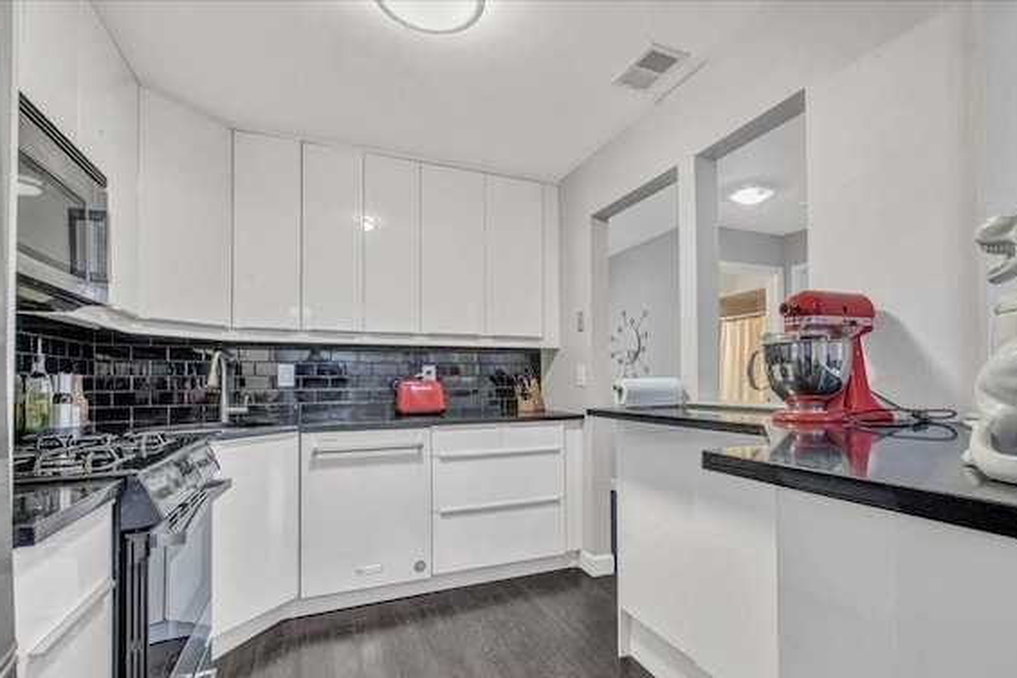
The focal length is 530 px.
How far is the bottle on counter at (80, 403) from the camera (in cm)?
194.0
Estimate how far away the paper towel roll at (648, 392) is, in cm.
210.4
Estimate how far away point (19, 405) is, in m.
1.640
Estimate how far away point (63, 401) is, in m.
1.839
